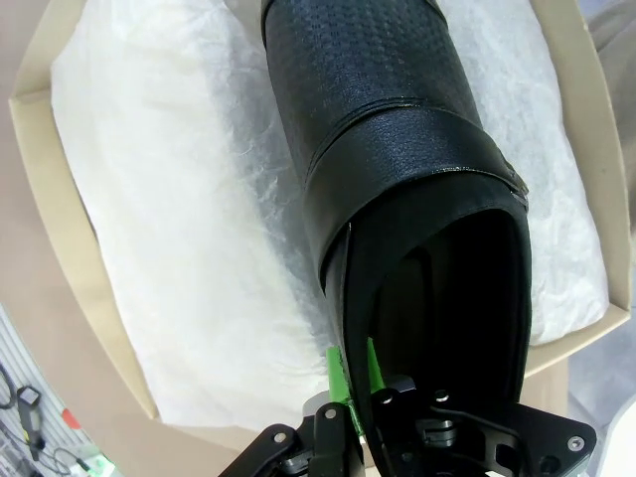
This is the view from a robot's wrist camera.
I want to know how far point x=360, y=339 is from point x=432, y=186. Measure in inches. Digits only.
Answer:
1.9
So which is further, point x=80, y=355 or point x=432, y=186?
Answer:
point x=80, y=355
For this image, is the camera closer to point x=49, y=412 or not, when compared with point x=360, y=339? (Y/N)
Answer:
N.
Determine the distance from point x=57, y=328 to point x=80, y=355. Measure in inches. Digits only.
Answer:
1.6
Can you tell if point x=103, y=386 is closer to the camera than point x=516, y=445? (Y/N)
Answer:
N.
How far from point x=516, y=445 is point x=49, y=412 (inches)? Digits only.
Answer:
44.1
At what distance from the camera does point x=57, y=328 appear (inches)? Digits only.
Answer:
12.7
